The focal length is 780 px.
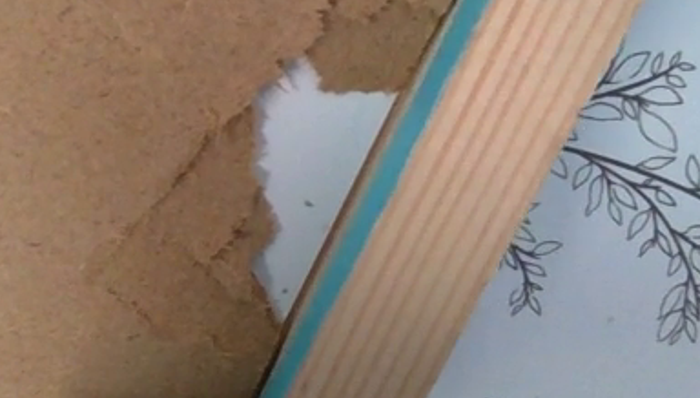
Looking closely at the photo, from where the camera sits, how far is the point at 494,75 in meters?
0.083

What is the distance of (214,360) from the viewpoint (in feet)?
0.327

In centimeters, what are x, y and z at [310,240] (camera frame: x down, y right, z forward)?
(0.5, -0.5, 9.9)

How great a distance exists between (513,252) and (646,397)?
3.0 cm

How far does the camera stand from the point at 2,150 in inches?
3.53

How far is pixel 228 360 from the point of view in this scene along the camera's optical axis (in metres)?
0.100

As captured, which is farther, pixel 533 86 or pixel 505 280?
pixel 505 280

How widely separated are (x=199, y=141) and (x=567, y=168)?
0.157 ft

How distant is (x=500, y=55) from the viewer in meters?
0.083

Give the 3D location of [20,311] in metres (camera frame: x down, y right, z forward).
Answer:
(0.014, -0.041, 0.094)

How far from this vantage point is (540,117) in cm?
8.4

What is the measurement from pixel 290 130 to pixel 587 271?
0.045 metres

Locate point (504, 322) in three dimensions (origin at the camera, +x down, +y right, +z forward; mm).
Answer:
(17, 21, 109)

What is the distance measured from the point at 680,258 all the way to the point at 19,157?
0.287 ft

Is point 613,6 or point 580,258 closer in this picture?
point 613,6

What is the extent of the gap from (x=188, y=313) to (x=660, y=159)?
64 mm

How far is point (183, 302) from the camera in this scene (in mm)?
97

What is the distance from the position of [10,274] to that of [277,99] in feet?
0.130

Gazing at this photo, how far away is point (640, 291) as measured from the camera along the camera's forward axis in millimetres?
111

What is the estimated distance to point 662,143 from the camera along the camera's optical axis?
10.6 centimetres

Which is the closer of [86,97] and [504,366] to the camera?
[86,97]
